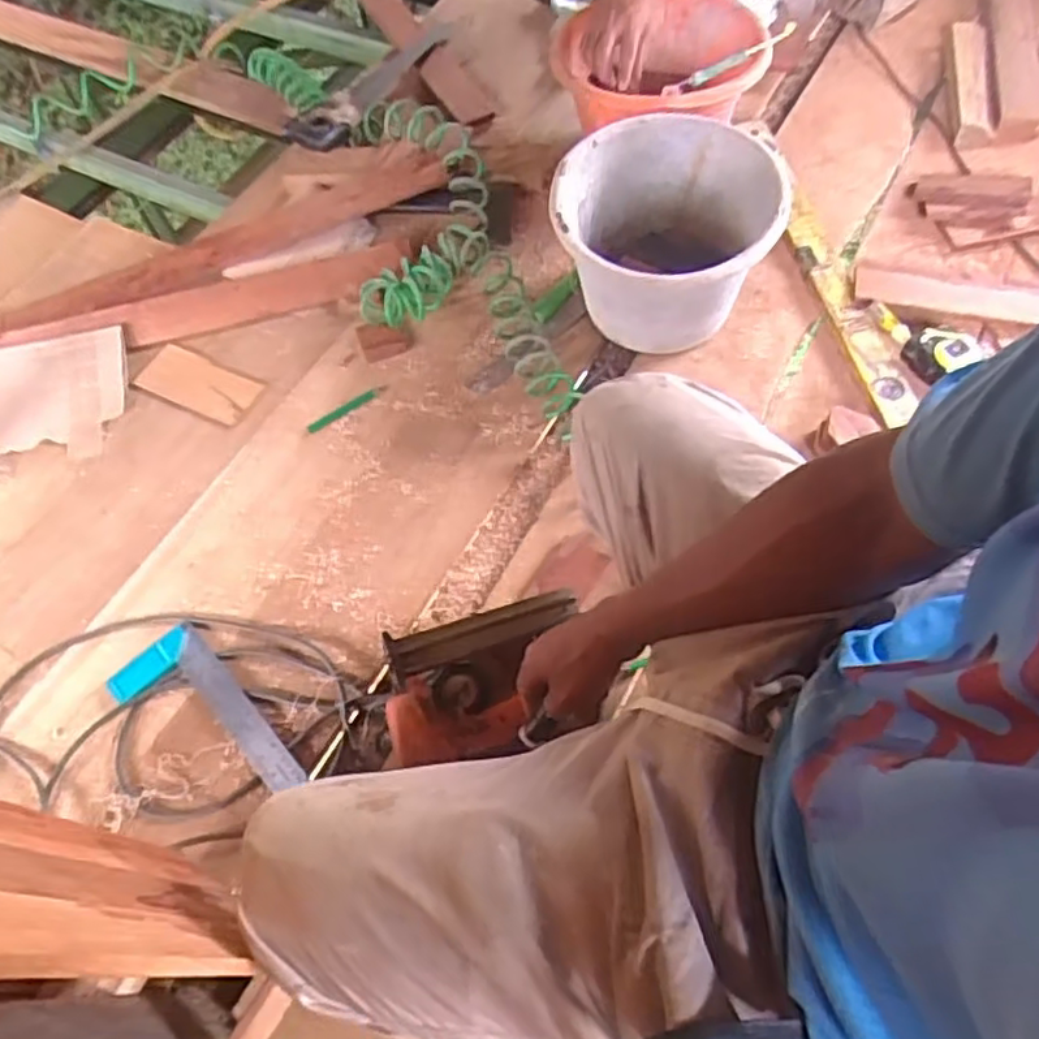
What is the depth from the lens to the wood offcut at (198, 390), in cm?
116.0
